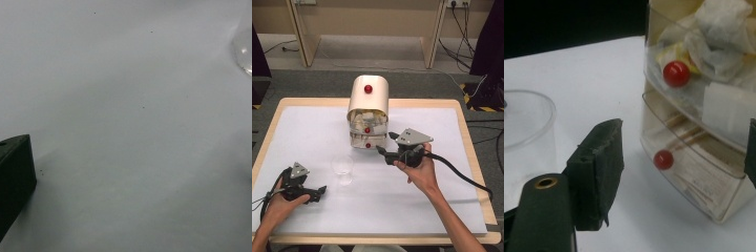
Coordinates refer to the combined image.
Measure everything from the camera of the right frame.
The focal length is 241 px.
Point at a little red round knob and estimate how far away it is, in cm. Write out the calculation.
Location: (663, 159)
Endpoints: (653, 159), (673, 159)
Size in the image = 673 - 653 = 20 px
True size ≈ 1.7 cm
Distance = focal length × true size / size in the image = 241 × 1.7 / 20 = 20.5 cm
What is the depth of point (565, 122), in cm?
30.9
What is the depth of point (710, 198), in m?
0.201
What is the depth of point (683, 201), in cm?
23.8
